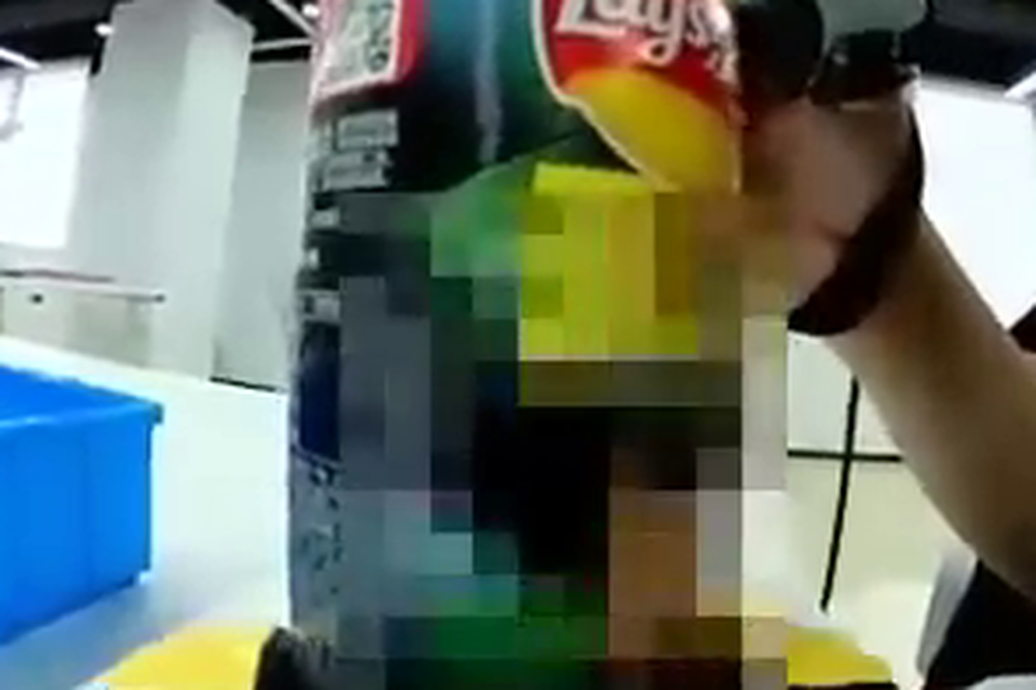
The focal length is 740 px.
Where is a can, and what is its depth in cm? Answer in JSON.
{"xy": [516, 352], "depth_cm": 7.7}
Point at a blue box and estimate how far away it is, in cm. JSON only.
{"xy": [1, 506], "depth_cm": 19.4}
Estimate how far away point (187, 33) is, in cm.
405.1
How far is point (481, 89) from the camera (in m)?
0.080
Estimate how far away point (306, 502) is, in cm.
8.8
